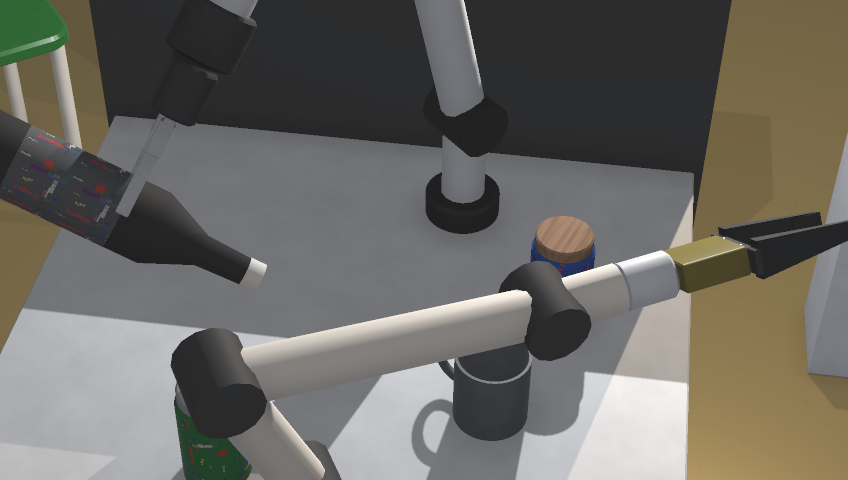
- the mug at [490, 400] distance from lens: 1.53 meters
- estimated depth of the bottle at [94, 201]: 1.46 meters
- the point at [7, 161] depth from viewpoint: 1.44 meters
